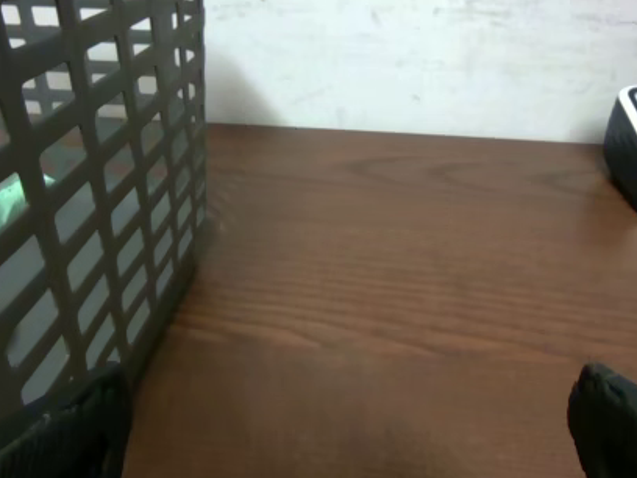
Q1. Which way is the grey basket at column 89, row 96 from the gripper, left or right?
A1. To reach the grey basket at column 89, row 96, the hand has to go left.

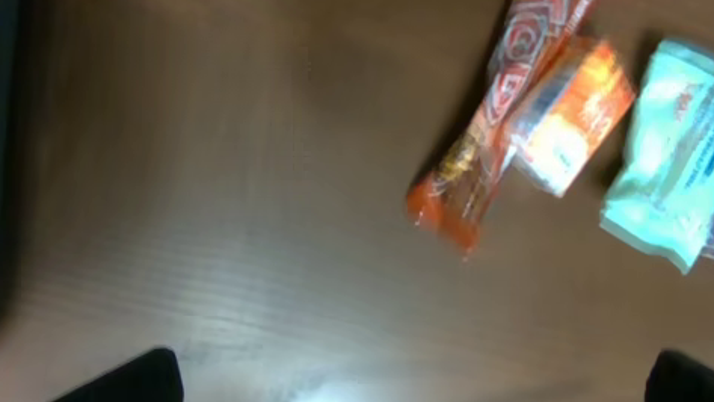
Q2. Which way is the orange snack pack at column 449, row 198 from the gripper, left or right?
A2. To reach the orange snack pack at column 449, row 198, the hand has to go right.

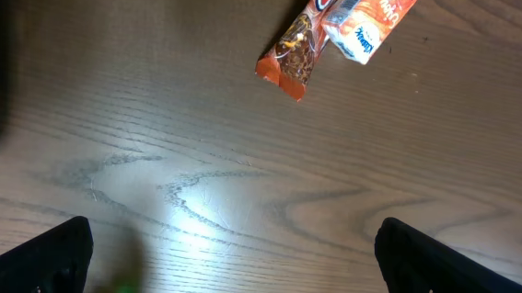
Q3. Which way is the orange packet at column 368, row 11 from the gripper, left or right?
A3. To reach the orange packet at column 368, row 11, the hand has to go right.

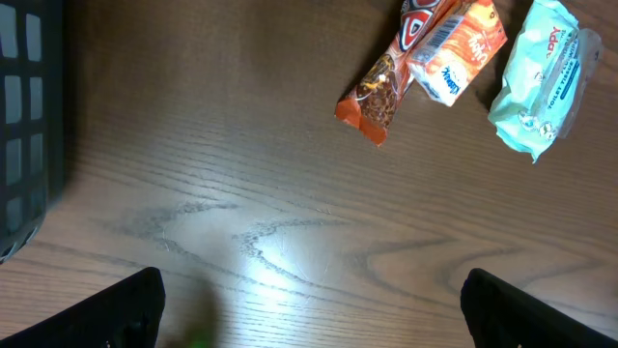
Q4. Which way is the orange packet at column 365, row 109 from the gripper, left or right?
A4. To reach the orange packet at column 365, row 109, the hand has to go right.

